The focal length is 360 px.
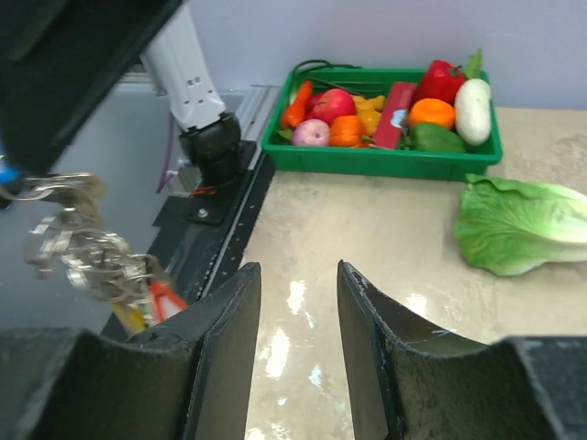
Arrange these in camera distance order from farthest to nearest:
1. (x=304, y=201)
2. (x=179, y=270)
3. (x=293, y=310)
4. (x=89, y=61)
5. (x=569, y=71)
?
(x=569, y=71) > (x=304, y=201) > (x=179, y=270) > (x=293, y=310) > (x=89, y=61)

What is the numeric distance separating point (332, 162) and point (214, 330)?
53.5cm

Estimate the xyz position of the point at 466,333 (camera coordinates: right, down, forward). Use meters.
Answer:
(0.199, 0.130, 0.431)

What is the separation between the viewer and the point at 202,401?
0.063m

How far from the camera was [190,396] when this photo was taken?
5.8 centimetres

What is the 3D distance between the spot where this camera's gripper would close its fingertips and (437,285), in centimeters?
37.6

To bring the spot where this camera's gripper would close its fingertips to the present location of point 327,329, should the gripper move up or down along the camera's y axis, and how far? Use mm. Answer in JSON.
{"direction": "down", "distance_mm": 113}

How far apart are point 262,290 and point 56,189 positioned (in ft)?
1.276

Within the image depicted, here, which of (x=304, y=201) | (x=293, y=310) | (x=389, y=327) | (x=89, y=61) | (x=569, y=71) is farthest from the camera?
(x=569, y=71)

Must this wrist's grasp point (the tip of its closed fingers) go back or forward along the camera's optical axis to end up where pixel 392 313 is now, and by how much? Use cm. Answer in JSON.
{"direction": "back", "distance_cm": 6.0}

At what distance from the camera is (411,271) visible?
49.0 cm

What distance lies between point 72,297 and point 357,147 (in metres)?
0.482

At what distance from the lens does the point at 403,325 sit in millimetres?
81

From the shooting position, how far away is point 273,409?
0.403 m

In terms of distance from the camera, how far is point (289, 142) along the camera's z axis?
0.631 metres

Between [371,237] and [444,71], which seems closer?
[371,237]

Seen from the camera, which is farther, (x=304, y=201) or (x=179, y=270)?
(x=304, y=201)

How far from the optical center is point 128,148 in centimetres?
71.9

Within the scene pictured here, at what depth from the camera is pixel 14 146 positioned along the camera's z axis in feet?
0.372

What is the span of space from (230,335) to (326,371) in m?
0.370

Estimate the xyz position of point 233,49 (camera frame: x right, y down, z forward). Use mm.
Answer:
(-141, -367, 749)

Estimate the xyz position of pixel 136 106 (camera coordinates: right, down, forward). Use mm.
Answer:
(-374, -270, 813)

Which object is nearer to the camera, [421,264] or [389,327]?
[389,327]

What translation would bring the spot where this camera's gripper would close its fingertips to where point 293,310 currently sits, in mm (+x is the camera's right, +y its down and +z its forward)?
(-9, 94, 326)

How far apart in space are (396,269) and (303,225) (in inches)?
6.14

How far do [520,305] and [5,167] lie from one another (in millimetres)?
507

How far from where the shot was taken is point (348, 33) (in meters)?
0.669
